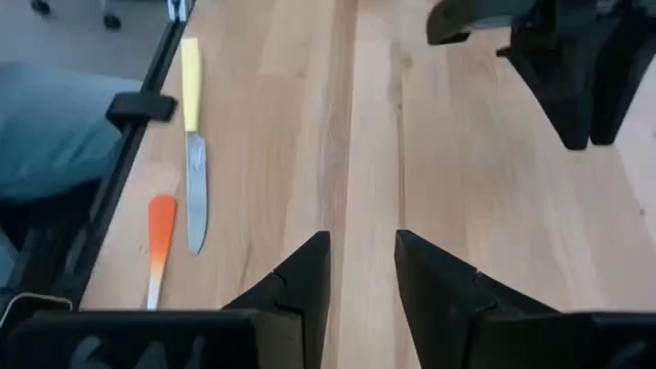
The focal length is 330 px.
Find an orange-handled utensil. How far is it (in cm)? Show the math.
Pixel: (162, 204)
Edges: (160, 287), (162, 195)
Size in the image = sqrt((162 - 160)**2 + (287 - 195)**2) = 92 px
Real size ~ 7.2 cm
Depth = focal length * real size / size in the image = 330 * 7.2 / 92 = 25.8 cm
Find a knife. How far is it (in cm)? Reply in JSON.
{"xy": [197, 172], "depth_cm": 27.5}
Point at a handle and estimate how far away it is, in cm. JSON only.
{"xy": [192, 72], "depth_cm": 31.6}
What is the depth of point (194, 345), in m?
0.04
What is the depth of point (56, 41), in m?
1.47
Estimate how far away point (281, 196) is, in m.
0.27
